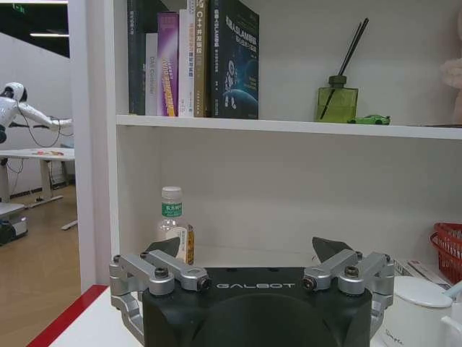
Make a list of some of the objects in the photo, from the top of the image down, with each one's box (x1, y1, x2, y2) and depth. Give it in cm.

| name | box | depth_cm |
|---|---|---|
| book | [209, 0, 259, 119] | 59.2 |
| book | [194, 0, 209, 117] | 54.6 |
| book | [127, 0, 167, 115] | 55.8 |
| book | [178, 9, 193, 117] | 55.4 |
| book | [157, 12, 179, 117] | 55.3 |
| green glass reed diffuser | [315, 18, 369, 123] | 66.9 |
| book | [145, 33, 157, 116] | 58.5 |
| green toy car | [348, 115, 391, 125] | 54.7 |
| clear plastic bottle | [157, 187, 194, 264] | 57.4 |
| white mug | [379, 277, 462, 347] | 40.3 |

